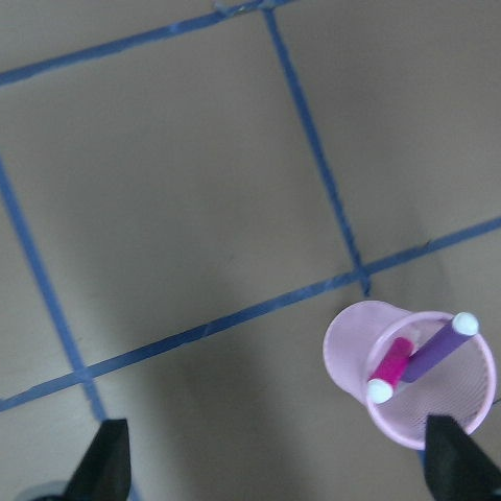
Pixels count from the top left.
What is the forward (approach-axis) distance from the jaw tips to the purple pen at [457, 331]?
12.0 cm
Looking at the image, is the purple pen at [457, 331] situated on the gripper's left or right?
right
